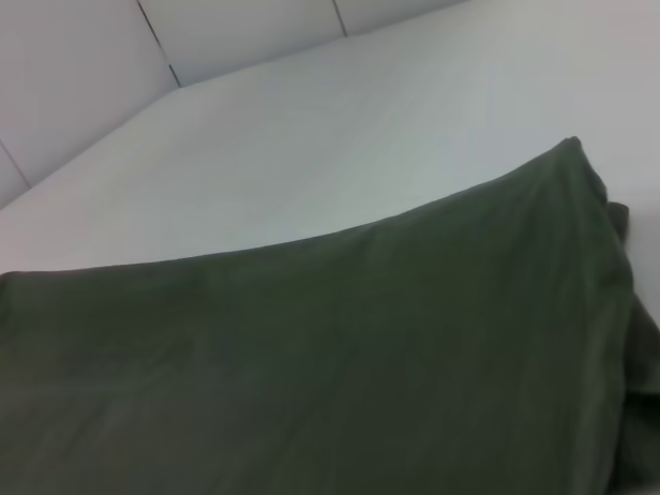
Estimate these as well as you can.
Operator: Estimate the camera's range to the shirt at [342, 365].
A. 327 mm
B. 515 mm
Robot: A. 327 mm
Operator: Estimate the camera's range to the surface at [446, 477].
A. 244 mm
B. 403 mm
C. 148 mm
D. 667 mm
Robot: A. 244 mm
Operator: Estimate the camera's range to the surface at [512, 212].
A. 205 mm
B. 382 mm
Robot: B. 382 mm
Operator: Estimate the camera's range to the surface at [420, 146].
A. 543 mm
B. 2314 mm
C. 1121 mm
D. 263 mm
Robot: A. 543 mm
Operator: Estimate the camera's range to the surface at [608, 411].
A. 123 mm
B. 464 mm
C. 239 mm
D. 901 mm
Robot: C. 239 mm
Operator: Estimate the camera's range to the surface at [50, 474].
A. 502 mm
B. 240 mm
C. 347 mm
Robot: C. 347 mm
